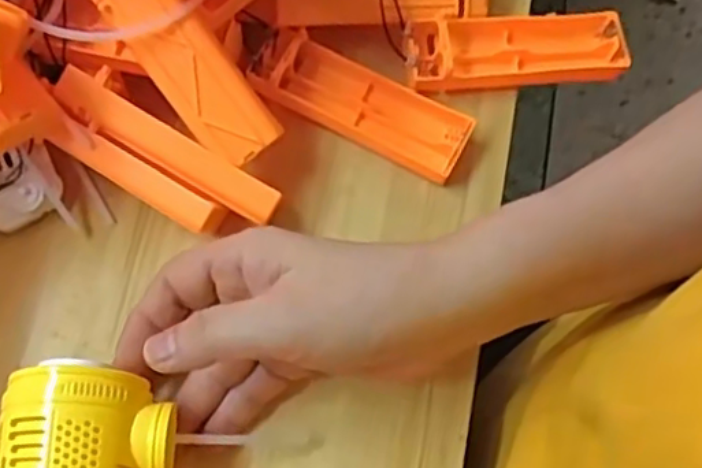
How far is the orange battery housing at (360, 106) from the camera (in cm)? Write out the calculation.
Edge pixels: (261, 50), (461, 155)
Actual size ~ 11.0 cm
Apparent size = sqrt((461 - 261)**2 + (155 - 50)**2) = 226 px
Focal length ~ 790 px
Depth = focal length * actual size / apparent size = 790 * 11.0 / 226 = 38.5 cm
